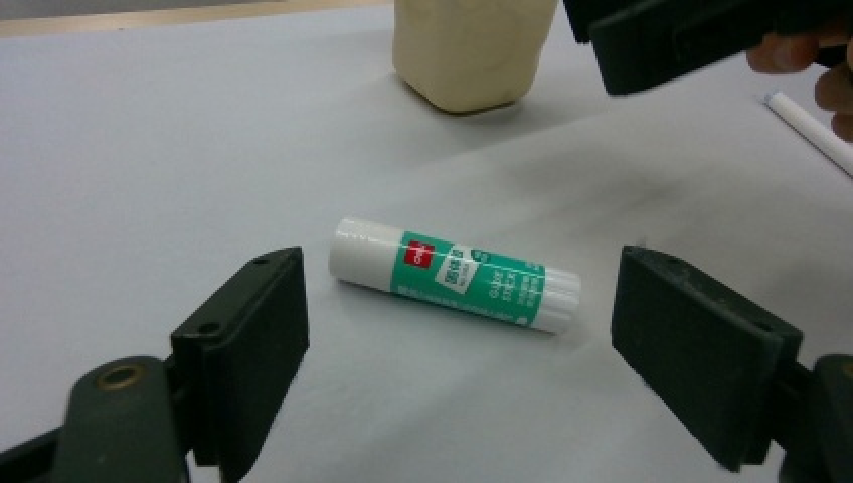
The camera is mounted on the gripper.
To grasp the glue stick, the gripper must open about two centimetres.
In the real scene, the glue stick at (407,264) and the white pen at (779,103) are separated by thirty-seven centimetres, point to point.
The overall length of the glue stick works out to ten centimetres.
Seen from the camera, of the white pen and the glue stick the further one is the white pen.
